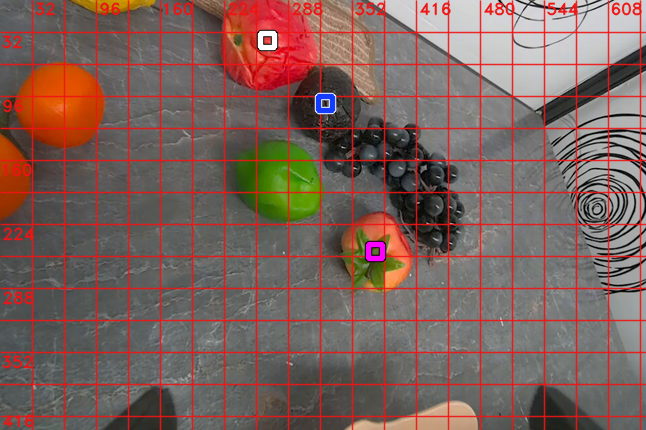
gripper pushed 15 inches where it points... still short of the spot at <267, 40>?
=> No
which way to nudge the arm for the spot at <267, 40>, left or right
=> Left
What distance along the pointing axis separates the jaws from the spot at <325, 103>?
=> 10.1 inches
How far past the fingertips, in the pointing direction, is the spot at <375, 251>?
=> 7.2 inches
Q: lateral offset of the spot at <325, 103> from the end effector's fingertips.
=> Left: 0.8 inches
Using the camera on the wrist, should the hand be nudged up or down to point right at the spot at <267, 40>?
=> Up
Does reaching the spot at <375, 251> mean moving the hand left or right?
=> Right
